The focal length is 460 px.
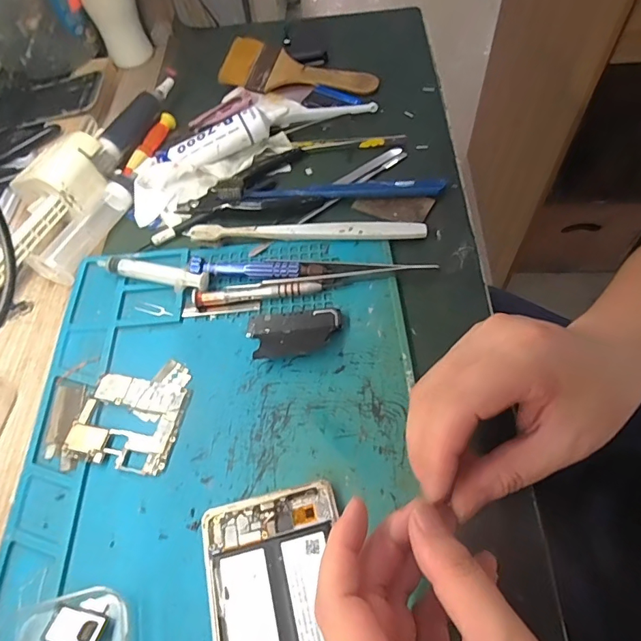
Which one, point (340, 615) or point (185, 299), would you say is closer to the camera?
point (340, 615)

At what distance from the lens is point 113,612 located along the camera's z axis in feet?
0.784

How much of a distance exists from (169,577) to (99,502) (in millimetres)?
63

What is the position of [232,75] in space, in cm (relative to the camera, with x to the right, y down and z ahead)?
(-9.3, -25.9, 48.1)

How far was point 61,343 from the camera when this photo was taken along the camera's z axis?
33.0 centimetres

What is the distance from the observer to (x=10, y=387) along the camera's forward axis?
0.325 m

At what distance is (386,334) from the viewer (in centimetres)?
31.4

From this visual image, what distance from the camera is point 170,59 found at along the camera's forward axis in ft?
1.746

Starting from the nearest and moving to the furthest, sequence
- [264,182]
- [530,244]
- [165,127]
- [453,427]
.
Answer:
[453,427], [264,182], [165,127], [530,244]

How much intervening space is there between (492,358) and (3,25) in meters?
0.562

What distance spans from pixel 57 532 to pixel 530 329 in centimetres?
27.7

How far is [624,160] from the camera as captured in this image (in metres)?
1.184

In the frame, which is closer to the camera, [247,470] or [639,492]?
[247,470]

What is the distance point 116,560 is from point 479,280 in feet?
0.952

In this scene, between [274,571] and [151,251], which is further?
[151,251]

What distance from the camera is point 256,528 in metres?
0.250

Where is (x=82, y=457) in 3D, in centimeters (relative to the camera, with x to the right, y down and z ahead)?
(-14.7, 8.4, 28.1)

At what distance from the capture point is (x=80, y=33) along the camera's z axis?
1.611 feet

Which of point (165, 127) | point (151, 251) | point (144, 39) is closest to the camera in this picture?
point (151, 251)

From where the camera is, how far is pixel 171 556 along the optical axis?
9.93 inches

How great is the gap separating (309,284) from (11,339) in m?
0.229

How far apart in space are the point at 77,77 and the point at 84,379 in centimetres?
37.6

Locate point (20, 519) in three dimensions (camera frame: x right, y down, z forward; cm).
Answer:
(-17.6, 11.7, 26.8)
